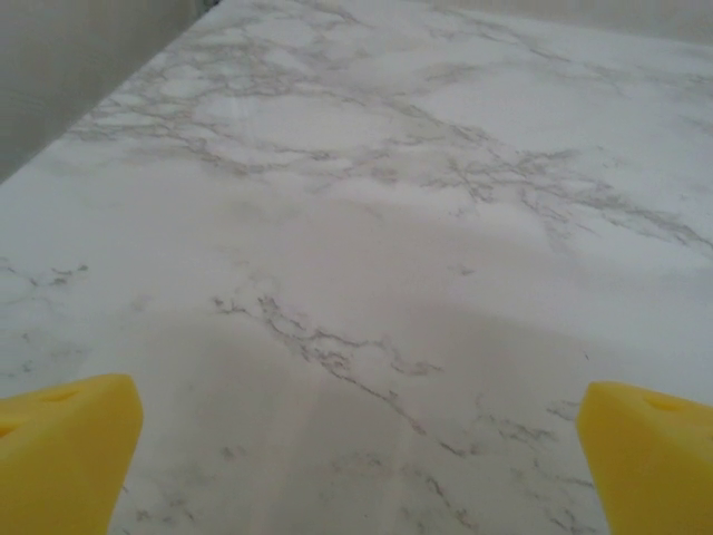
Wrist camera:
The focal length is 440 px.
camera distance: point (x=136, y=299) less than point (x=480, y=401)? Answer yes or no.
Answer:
No
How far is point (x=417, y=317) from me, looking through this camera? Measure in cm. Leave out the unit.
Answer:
18.2
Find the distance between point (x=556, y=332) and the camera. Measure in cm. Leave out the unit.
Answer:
17.8
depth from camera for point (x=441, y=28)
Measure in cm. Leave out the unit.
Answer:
34.4
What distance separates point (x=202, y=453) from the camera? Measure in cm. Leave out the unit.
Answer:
14.8
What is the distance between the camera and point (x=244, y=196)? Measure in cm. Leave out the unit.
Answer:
22.4
